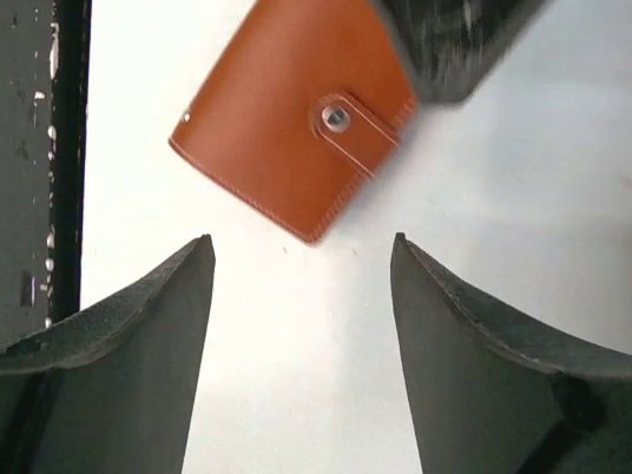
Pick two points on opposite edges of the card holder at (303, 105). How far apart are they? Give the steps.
Physical size: about 8.0 cm
Edges: (232, 38), (395, 146)
Size in pixels = sqrt((395 - 232)^2 + (146 - 38)^2) = 196 px
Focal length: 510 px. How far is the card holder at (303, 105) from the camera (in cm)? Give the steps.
Distance = focal length * physical size / size in pixels = 510 * 8.0 / 196 = 20.8 cm
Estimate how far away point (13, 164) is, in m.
0.242
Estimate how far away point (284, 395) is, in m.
0.263
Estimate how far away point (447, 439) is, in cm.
9.0
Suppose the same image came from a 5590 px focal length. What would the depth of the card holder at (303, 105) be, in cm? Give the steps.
Distance = focal length * physical size / size in pixels = 5590 * 8.0 / 196 = 228.2 cm
